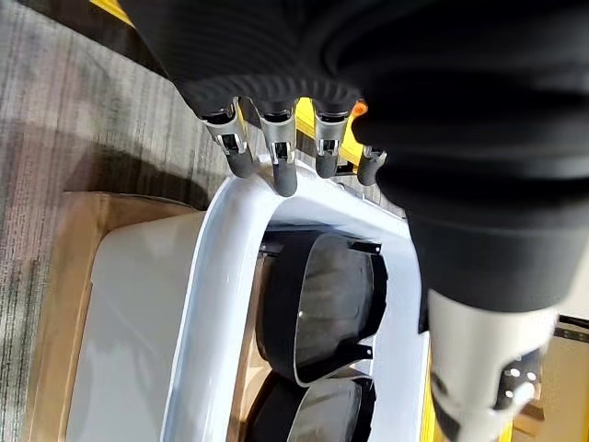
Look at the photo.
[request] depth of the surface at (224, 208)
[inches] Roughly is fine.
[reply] 6 in
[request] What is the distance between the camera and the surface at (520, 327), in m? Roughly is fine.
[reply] 0.07 m
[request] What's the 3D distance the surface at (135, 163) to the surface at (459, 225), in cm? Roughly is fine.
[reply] 69 cm
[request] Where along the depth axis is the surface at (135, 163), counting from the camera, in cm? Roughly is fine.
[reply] 61 cm
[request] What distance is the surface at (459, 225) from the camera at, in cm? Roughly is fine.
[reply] 6 cm
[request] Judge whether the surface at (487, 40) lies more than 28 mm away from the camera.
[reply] yes
